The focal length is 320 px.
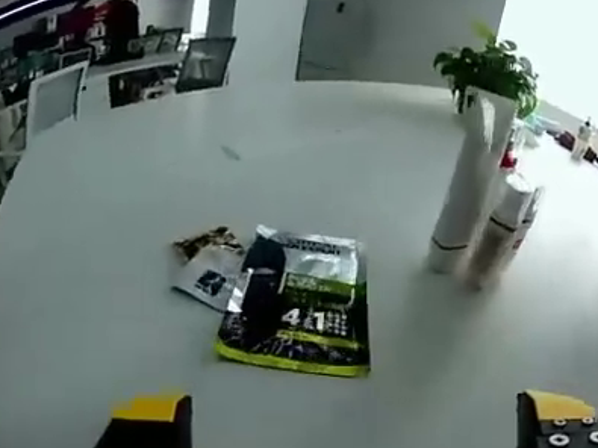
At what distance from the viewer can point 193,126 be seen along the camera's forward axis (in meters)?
0.638

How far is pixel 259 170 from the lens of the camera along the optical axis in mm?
472

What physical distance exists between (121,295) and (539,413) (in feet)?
1.017

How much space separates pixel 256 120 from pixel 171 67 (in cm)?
194.5

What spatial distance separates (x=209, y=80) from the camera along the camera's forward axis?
189.3cm

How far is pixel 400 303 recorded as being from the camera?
270 mm

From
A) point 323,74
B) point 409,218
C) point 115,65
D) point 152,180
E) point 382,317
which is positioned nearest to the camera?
point 382,317

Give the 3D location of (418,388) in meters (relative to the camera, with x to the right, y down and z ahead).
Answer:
(0.084, 0.120, 0.199)

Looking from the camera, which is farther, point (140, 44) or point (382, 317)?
point (140, 44)

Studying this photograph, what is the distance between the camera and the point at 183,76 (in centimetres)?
196.0

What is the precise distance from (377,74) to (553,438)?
3325mm

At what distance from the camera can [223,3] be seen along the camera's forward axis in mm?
2333

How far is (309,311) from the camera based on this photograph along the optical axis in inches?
10.03

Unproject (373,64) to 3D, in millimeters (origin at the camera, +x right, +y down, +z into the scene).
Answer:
(680, -1638, 2897)

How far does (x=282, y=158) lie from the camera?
513 mm

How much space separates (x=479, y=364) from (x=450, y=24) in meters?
2.882

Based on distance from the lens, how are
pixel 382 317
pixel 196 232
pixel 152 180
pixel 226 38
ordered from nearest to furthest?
pixel 382 317 → pixel 196 232 → pixel 152 180 → pixel 226 38

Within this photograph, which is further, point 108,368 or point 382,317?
point 382,317

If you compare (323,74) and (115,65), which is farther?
(323,74)

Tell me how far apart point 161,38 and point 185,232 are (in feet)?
11.878

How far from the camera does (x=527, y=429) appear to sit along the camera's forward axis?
66 millimetres

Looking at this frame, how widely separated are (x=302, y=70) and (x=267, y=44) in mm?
1097

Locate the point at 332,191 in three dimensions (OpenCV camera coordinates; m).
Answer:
(0.044, -0.044, 0.429)
